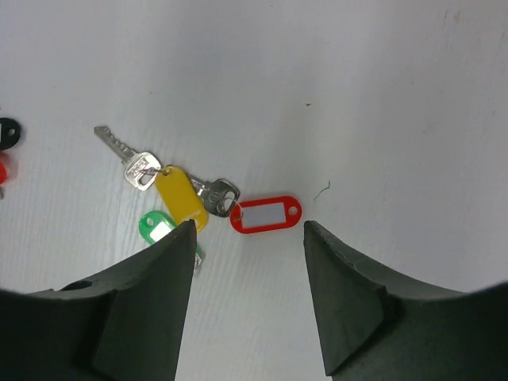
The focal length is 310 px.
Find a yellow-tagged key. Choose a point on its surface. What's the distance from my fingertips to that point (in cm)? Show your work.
Where the fingertips would meet: pixel (250, 226), depth ~ 14.9 cm
Yellow-tagged key: pixel (184, 204), depth ~ 20.9 cm
Ahead = object depth - fingertip depth = 20.9 - 14.9 = 6.0 cm
Right of the fingertips ~ -4.5 cm
Down from the fingertips ~ -0.8 cm
Straight-line distance = sqrt(ahead**2 + right**2 + down**2) = sqrt(6.0**2 + (-4.5)**2 + (-0.8)**2) = 7.5 cm
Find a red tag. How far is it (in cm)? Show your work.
Position in the image: (265, 214)
Edge pixels: (230, 219), (302, 209)
Size in pixels = sqrt((302 - 230)**2 + (219 - 209)**2) = 73 px
Actual size ~ 4.9 cm
Distance = focal length * actual size / size in pixels = 310 * 4.9 / 73 = 20.8 cm
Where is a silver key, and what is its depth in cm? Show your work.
Position in the image: (136, 162)
Edge pixels: (98, 126), (153, 181)
Size in pixels = sqrt((153 - 98)**2 + (181 - 126)**2) = 78 px
Actual size ~ 5.2 cm
Distance = focal length * actual size / size in pixels = 310 * 5.2 / 78 = 20.7 cm
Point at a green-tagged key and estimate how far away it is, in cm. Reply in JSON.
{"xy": [155, 224], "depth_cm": 21.2}
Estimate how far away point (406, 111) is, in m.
0.207
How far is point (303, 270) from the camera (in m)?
0.217
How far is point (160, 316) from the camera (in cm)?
9.1
